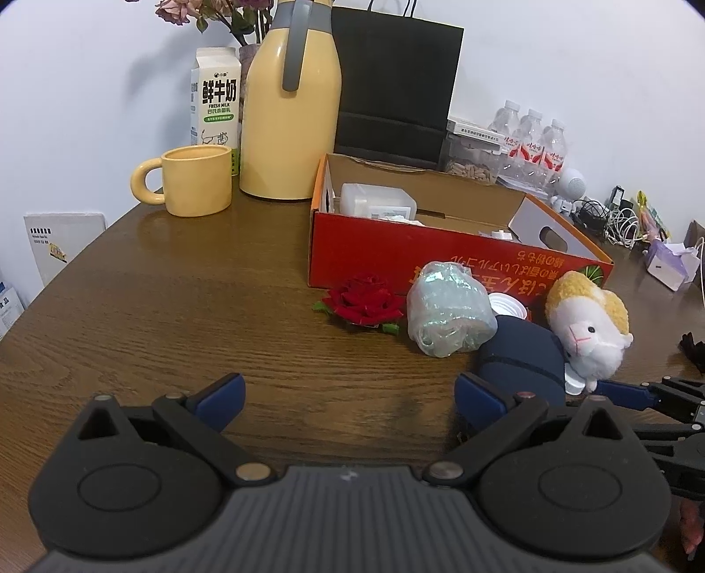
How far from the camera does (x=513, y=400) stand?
9.7 centimetres

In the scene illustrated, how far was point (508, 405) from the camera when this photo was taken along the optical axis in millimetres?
94

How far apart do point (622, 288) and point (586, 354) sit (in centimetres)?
35.3

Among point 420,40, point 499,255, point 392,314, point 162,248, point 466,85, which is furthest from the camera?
point 466,85

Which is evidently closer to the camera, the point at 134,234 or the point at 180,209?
the point at 134,234

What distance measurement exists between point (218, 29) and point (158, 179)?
37.7 cm

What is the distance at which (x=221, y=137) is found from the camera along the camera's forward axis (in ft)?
1.536

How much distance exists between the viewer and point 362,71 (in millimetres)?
462

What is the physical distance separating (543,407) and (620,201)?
0.902 m

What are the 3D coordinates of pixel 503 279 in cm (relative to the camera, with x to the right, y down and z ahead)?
(14.0, -1.3, 28.0)

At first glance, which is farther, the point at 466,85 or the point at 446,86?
the point at 466,85

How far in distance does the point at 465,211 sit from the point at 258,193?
1.011ft

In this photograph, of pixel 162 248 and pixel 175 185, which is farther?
pixel 175 185

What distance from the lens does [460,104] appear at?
57.8 cm

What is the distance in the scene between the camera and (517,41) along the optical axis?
0.476m

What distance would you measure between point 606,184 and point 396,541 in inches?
38.02

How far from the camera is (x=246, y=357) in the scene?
208 millimetres

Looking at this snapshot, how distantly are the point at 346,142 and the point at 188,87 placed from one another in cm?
38.4

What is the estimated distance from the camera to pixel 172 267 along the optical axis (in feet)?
0.922

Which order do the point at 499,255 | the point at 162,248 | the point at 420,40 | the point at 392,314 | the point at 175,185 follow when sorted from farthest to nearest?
the point at 420,40 → the point at 175,185 → the point at 162,248 → the point at 499,255 → the point at 392,314

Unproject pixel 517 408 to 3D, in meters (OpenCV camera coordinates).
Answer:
(0.049, 0.033, 0.083)

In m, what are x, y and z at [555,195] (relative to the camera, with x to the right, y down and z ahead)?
(0.487, -0.235, 0.650)

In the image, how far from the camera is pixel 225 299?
0.832ft
